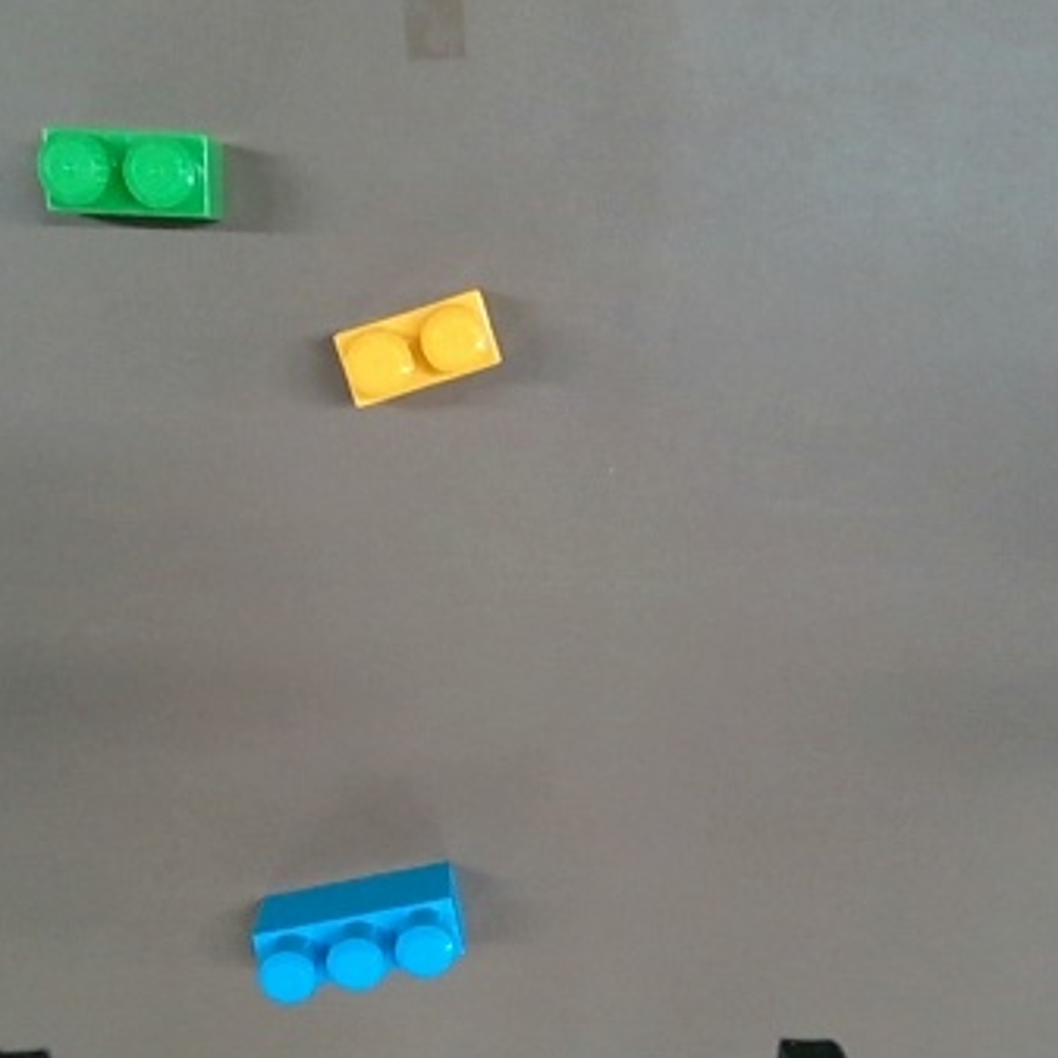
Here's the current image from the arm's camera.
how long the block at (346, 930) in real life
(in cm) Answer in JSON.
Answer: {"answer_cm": 9.6}
